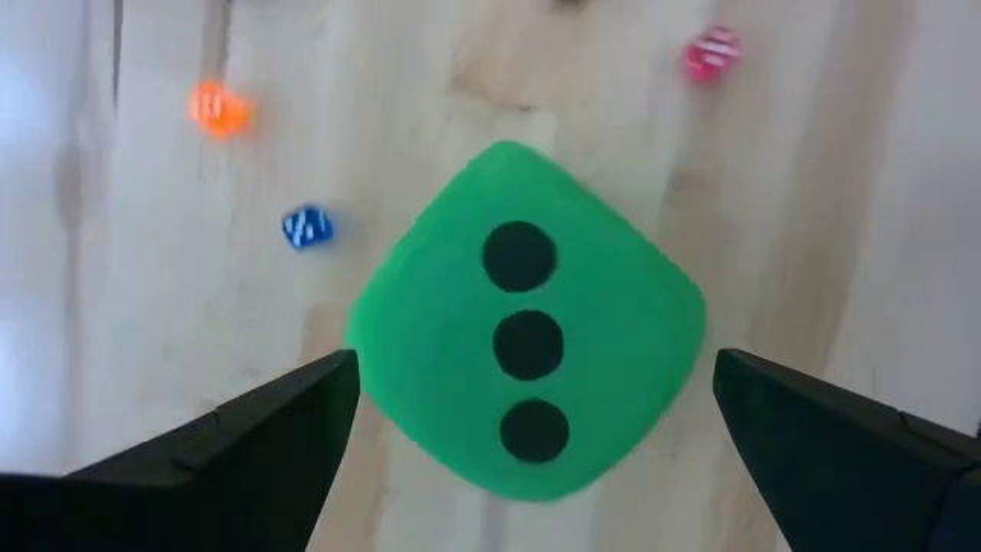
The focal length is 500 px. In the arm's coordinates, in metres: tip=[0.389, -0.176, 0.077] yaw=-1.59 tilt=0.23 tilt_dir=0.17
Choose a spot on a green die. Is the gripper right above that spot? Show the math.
Green die: at (529, 345)
Going straight down, the gripper lands at: (539, 359)
Offset right in the picture ~ -0.002 m
Offset up in the picture ~ 0.003 m
Picture right, in the arm's axes = (cos(yaw), sin(yaw)) = (cos(-1.59), sin(-1.59)) = (-0.019, -1.000)
Picture up, in the arm's axes = (-sin(yaw), cos(yaw)) = (1.000, -0.019)
Move = offset right * picture right + offset up * picture up = -0.002 * (-0.019, -1.000) + 0.003 * (1.000, -0.019) = (0.003, 0.002) m
New position = tip + move = (0.389, -0.176) + (0.003, 0.002) = (0.392, -0.174) m
Length of the move = sqrt(0.003**2 + 0.002**2) = 0.004 m
Lined up (within 0.02 m)? 0.004 < 0.02, so yes
